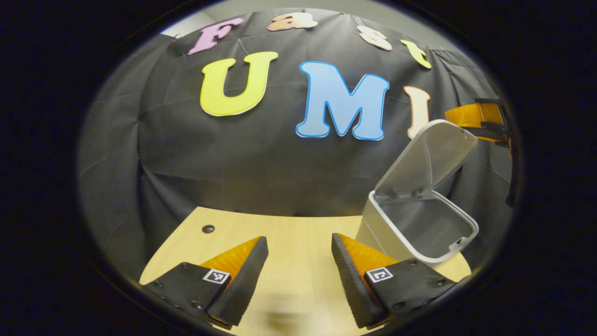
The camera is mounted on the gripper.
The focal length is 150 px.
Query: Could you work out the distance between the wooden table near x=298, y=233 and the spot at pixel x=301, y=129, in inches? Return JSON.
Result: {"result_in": 16.9}
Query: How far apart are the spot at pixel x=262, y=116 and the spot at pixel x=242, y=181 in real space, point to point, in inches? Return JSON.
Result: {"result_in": 11.0}
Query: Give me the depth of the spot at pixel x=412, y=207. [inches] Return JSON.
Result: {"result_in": 9.3}
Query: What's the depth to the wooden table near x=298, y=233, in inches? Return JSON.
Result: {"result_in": 20.7}
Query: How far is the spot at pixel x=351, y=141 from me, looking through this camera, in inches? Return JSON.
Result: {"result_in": 19.2}
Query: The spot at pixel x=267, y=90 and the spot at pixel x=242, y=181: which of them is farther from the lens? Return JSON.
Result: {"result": "spot at pixel x=242, y=181"}
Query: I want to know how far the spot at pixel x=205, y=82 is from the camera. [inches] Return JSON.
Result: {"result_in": 15.9}
